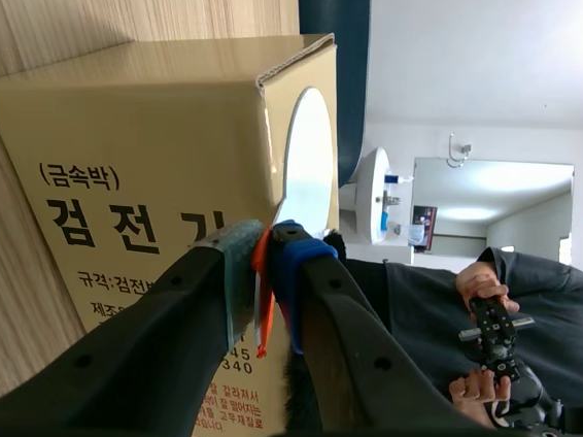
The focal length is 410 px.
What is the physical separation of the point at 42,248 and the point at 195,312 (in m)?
0.118

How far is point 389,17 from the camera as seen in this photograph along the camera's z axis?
5.138 ft

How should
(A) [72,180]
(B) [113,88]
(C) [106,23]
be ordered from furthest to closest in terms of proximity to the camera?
(C) [106,23] > (A) [72,180] > (B) [113,88]

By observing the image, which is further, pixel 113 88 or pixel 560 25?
pixel 560 25

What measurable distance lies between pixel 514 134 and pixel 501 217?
2.835 feet

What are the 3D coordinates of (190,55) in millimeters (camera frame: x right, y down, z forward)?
(-39, -63, 157)

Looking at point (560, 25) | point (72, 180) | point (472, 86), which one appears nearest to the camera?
point (72, 180)

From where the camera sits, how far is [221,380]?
0.567ft

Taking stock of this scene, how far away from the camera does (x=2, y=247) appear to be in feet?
0.492

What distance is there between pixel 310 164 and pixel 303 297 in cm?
6.7

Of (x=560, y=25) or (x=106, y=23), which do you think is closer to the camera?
(x=106, y=23)

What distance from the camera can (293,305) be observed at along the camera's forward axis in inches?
3.76

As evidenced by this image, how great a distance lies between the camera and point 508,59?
169.2 cm

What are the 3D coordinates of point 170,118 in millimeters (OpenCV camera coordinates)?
(-35, -29, 118)

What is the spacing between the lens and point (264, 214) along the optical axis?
12.5 centimetres

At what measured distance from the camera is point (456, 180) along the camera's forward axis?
8.437 ft

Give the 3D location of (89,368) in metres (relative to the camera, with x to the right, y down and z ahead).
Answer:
(-0.030, 0.023, 0.061)

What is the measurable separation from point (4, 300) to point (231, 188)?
0.333 feet

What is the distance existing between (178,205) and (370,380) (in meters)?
0.092

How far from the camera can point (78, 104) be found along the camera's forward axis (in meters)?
0.126

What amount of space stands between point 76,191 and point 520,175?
266.7cm

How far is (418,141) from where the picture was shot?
2.479 meters
